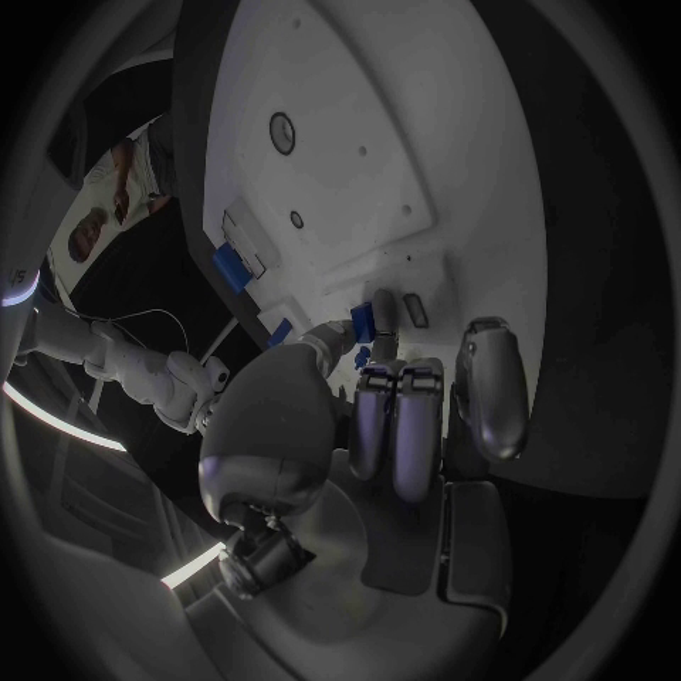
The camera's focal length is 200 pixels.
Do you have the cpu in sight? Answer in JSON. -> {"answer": false}
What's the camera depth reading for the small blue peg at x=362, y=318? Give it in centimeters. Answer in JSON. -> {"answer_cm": 14.0}
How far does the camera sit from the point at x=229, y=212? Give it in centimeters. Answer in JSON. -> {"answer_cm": 15.5}
